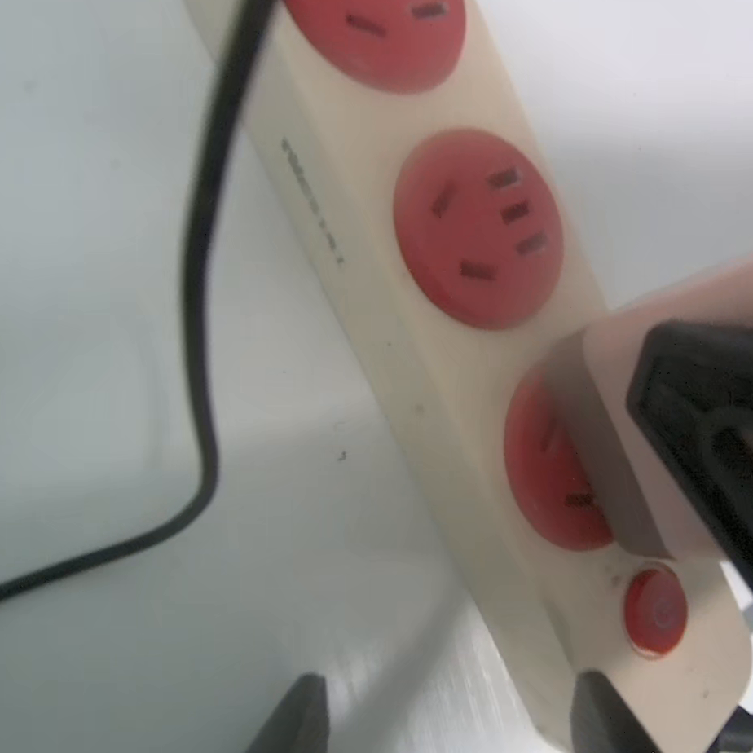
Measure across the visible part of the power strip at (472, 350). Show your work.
Physical span ~ 5.1 cm
Endpoints: (377, 392), (601, 295)
Apparent span = sqrt((601 - 377)**2 + (392 - 295)**2) = 244 px
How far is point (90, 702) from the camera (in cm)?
9.0
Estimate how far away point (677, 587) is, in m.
0.114
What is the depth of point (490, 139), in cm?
10.6
